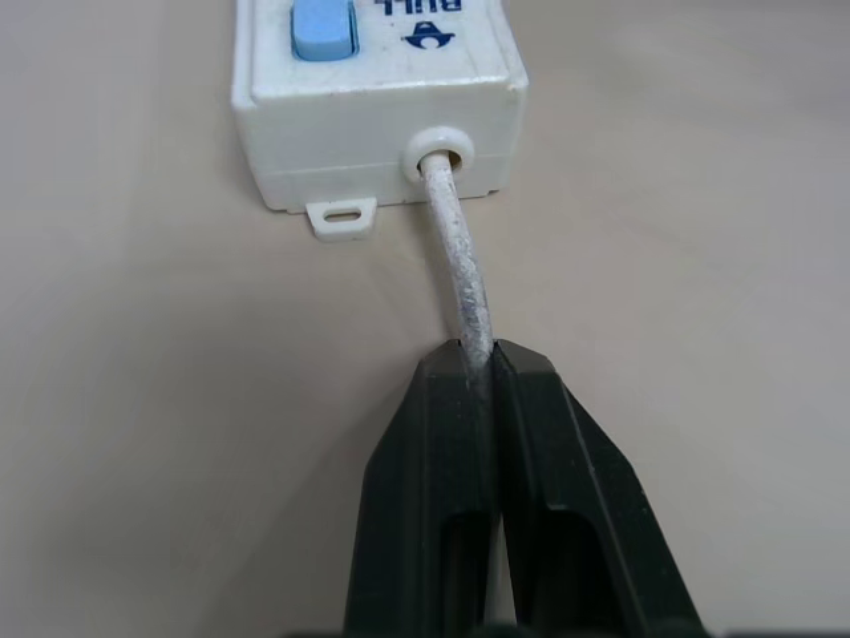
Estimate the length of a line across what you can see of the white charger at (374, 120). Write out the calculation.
Physical size ≈ 5.8 cm
Edge pixels: (237, 120), (521, 120)
Size in the image = 521 − 237 = 284 px
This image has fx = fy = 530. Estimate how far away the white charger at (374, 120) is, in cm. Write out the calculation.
Depth = focal length × physical size / size in the image = 530 × 5.8 / 284 = 10.8 cm
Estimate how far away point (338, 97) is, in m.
0.100
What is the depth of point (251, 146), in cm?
10.6
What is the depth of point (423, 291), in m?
0.116
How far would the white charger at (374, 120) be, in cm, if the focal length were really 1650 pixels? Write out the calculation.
Depth = focal length × physical size / size in the image = 1650 × 5.8 / 284 = 33.7 cm
